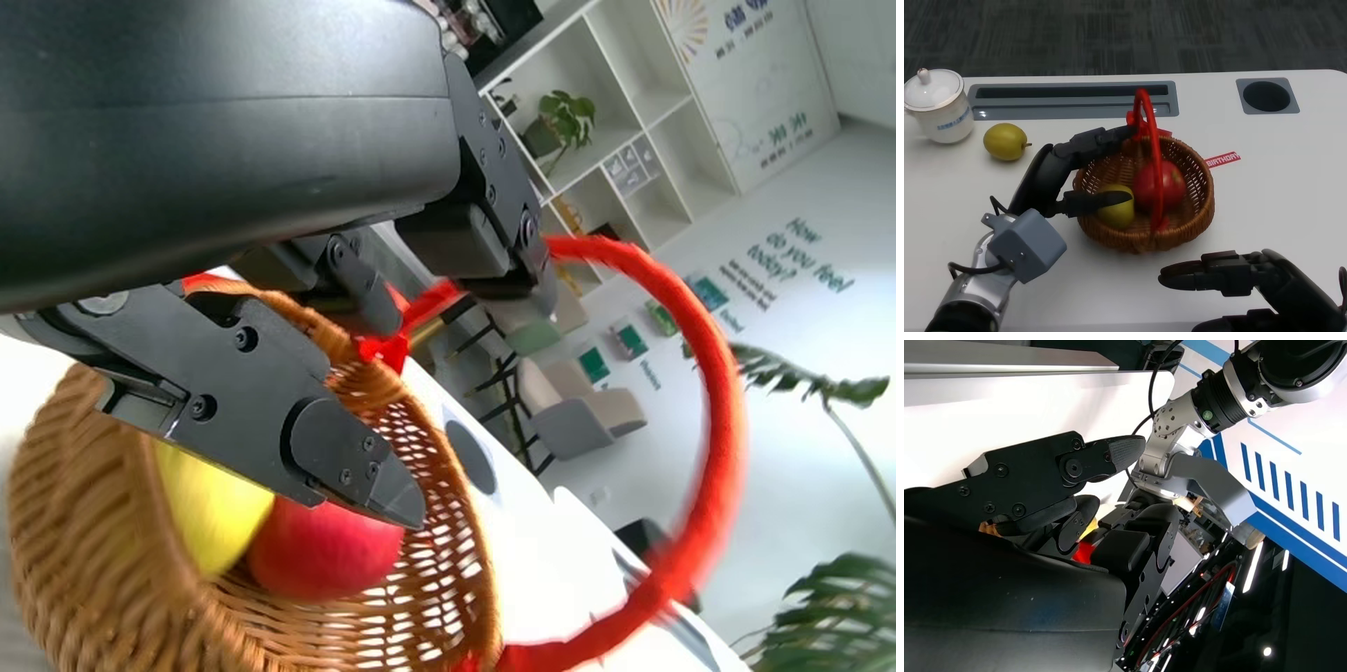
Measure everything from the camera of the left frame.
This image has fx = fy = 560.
1. Q: distance between the handle at (715, 420) and the spot at (266, 105)?
A. 115 millimeters
B. 58 millimeters
A
2. The spot at (728, 33) to the spot at (523, 404), how far?
A. 2449 millimeters
B. 1136 millimeters
A
3. The spot at (748, 166) to the spot at (90, 340), how far?
A. 4182 millimeters
B. 6131 millimeters
C. 8988 millimeters
A
